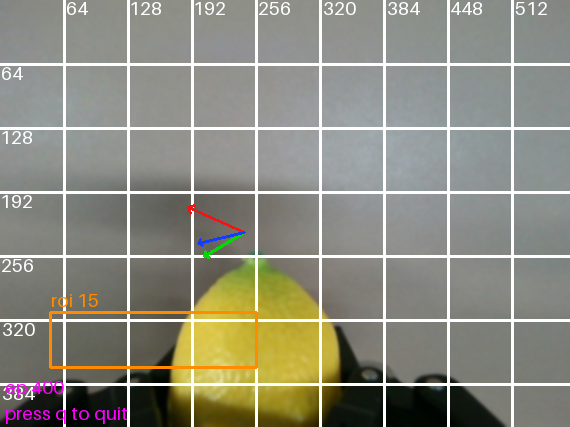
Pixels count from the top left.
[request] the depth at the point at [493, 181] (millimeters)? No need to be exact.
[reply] 213 millimeters
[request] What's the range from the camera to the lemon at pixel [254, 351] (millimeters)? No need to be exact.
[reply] 96 millimeters
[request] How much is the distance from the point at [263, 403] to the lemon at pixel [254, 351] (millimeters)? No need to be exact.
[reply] 13 millimeters
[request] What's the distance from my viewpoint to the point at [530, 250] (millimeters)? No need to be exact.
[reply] 218 millimeters
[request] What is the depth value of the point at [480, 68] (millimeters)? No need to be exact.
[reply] 206 millimeters
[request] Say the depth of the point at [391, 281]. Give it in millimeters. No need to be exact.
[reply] 221 millimeters
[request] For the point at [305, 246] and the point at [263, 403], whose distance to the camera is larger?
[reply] the point at [305, 246]
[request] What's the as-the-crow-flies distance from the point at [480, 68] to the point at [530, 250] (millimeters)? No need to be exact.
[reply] 118 millimeters
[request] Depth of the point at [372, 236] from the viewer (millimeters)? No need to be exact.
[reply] 218 millimeters
